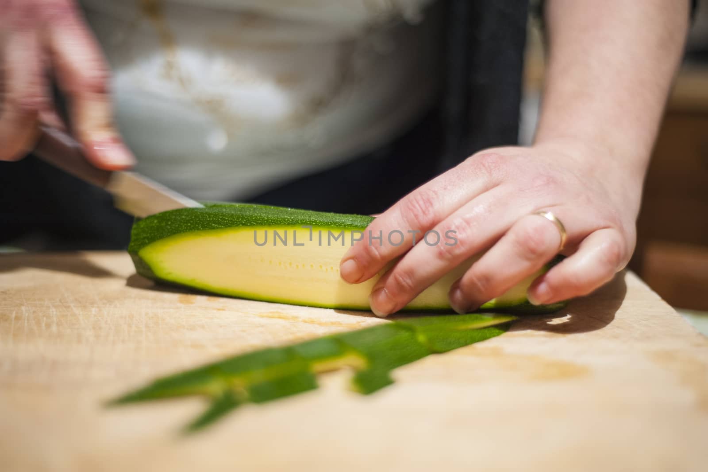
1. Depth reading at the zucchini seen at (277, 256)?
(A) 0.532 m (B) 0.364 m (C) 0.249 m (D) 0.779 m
(C) 0.249 m
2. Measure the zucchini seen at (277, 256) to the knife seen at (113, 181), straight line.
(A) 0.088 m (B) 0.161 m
(A) 0.088 m
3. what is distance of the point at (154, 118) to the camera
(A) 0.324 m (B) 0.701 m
(A) 0.324 m
